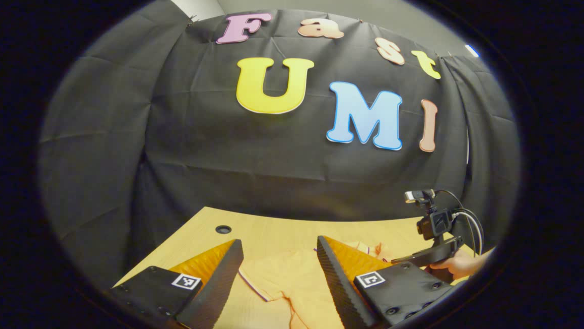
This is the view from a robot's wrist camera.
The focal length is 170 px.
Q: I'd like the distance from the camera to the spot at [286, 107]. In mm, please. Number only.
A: 668
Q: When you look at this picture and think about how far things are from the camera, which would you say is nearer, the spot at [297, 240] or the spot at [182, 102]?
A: spot at [297, 240]
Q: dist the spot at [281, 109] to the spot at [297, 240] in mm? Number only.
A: 600
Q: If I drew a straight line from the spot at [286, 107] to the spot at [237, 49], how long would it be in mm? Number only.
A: 501
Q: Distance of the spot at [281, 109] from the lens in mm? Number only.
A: 669
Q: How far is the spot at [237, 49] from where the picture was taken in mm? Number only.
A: 627
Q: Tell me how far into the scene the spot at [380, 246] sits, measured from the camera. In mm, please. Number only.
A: 458
